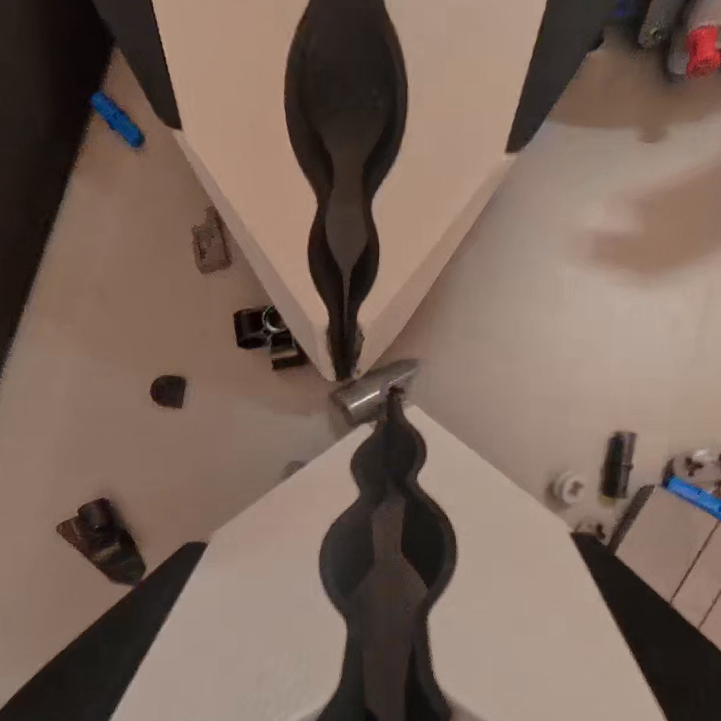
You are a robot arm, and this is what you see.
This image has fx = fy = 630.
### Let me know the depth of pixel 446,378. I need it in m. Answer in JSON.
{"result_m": 0.162}

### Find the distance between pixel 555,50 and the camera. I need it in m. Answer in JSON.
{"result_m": 0.108}

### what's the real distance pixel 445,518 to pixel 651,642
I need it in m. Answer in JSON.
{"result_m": 0.034}

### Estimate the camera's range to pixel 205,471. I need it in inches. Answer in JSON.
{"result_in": 6.3}

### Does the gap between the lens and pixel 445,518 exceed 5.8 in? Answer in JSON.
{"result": false}

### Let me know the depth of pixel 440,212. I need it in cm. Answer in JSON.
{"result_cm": 12.3}

